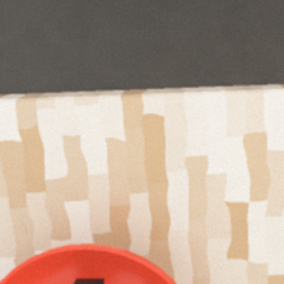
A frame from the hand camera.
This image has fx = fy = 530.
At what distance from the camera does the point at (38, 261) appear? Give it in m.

approximately 0.455 meters

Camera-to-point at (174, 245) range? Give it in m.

approximately 0.470 meters

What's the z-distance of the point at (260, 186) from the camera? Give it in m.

approximately 0.447 meters

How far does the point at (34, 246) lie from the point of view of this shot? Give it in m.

approximately 0.486 meters

